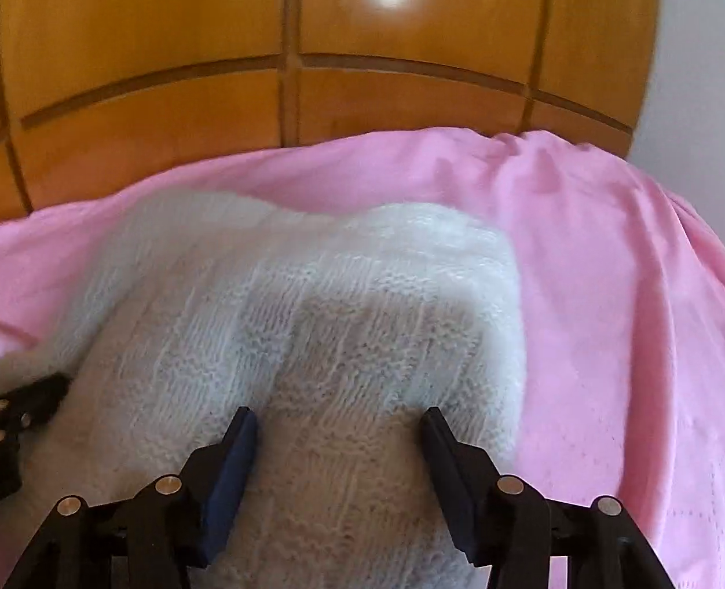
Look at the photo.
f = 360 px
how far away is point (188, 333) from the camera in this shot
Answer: Roughly 118 mm
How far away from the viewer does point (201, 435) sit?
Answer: Roughly 99 mm
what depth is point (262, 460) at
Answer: Roughly 95 mm
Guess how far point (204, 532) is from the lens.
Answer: Roughly 58 mm
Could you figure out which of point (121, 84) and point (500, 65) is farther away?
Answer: Point (500, 65)
